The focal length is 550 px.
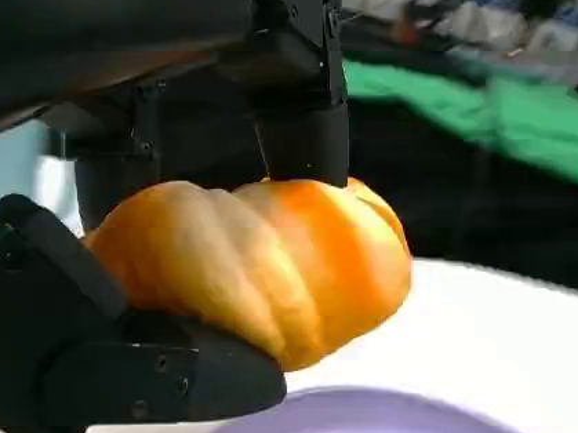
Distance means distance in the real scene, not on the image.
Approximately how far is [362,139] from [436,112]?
8.9cm

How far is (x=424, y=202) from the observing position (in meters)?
0.638

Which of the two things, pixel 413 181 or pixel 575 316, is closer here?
pixel 575 316

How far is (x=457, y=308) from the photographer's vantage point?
0.411m

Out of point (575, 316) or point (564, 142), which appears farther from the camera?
point (564, 142)

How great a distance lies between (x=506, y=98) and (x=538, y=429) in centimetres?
62.3

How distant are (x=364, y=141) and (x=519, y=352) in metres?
0.318

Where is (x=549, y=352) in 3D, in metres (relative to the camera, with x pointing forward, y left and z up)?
(0.387, -0.179, -0.093)

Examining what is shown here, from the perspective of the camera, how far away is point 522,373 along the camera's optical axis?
1.161ft

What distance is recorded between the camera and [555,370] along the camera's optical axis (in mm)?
368

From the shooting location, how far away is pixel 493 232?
0.638 m

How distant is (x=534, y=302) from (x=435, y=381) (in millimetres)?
175

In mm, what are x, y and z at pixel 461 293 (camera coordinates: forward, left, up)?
(437, -135, -60)

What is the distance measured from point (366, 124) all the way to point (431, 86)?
0.576 feet

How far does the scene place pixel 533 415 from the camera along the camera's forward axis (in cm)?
31.6

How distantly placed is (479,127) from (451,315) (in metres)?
0.295

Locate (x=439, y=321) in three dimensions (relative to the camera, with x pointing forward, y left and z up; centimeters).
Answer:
(38.7, -10.4, -7.3)

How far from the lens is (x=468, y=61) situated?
3.362ft

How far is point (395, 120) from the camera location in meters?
0.623

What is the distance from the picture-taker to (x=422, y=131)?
0.622 meters
